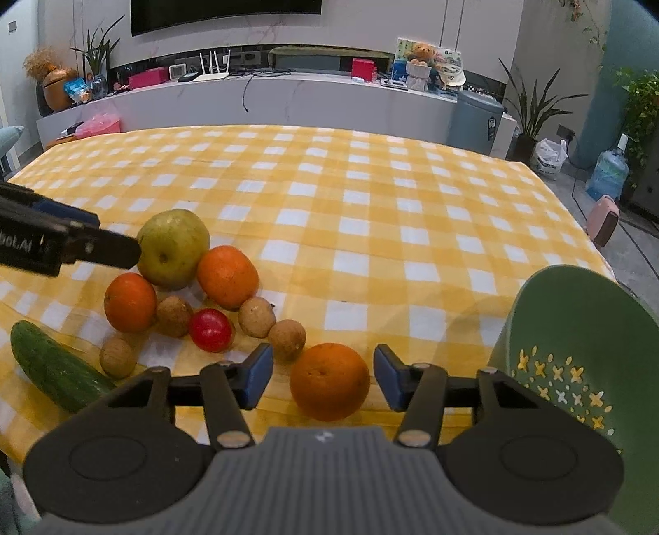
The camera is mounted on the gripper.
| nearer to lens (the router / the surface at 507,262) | the surface at 507,262 |
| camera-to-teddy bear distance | 1.38 m |
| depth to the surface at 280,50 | 1.48 m |
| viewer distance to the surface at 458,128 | 1.35 m |
